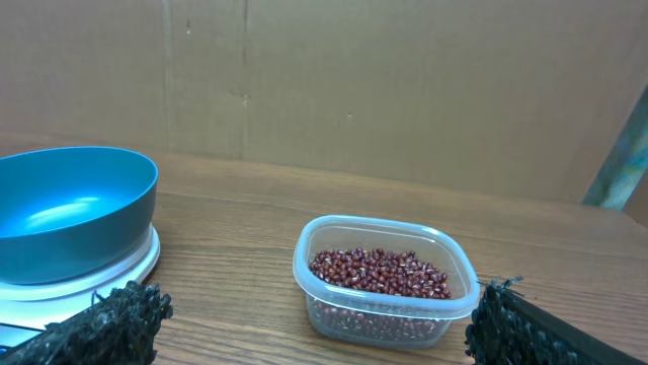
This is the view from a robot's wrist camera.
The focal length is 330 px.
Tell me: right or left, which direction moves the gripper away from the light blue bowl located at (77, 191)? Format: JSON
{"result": "right"}
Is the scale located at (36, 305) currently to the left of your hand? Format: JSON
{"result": true}
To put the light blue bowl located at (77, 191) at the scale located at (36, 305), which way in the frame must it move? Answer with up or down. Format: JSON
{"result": "down"}
